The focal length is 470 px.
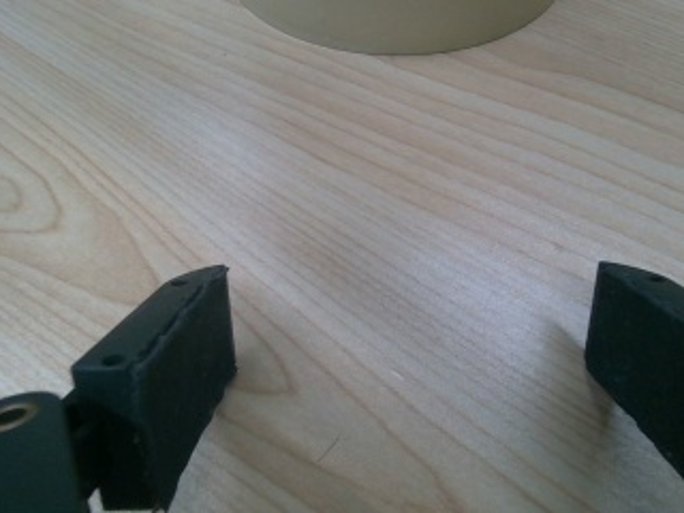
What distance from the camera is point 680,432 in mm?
64

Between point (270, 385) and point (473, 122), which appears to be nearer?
point (270, 385)

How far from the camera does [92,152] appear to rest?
0.440 ft

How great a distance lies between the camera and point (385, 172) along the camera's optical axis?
126 mm

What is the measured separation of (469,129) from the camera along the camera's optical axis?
132mm

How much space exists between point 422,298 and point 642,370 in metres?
0.047

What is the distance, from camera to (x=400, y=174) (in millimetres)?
126

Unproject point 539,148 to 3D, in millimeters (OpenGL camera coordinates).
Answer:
(56, 31, -128)

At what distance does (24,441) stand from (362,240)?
80mm

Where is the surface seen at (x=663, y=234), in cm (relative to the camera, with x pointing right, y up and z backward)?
(8.2, 0.6, -11.2)

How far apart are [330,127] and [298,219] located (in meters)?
0.033

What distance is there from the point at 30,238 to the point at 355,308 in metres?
0.084

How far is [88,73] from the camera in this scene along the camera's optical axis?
0.495 feet

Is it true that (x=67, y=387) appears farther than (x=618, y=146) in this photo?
No

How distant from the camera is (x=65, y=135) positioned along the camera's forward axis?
13.8 centimetres

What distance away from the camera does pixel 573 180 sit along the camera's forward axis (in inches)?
4.79
